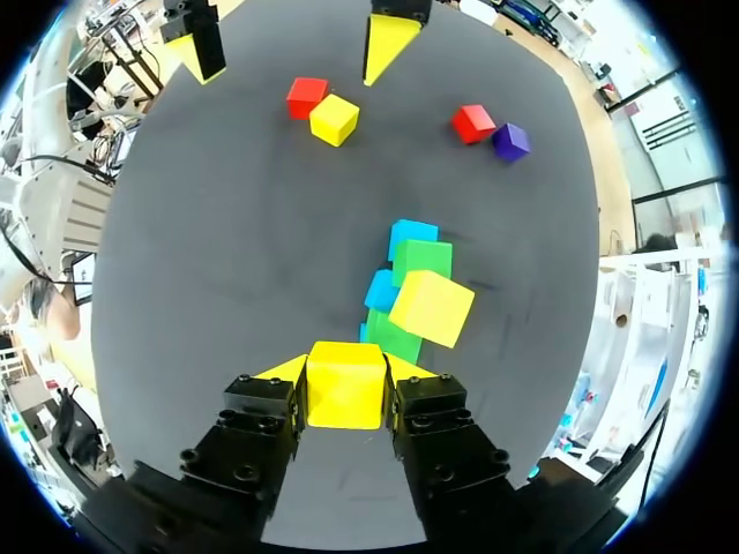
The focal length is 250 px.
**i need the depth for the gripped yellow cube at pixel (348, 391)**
Depth: 8.6 cm.

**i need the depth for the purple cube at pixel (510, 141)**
Depth: 19.0 cm.

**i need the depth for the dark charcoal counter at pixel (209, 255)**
Depth: 18.3 cm.

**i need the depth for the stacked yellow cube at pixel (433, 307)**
Depth: 11.0 cm.

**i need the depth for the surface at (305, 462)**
Depth: 18.4 cm.

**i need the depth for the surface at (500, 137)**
Depth: 20.4 cm.

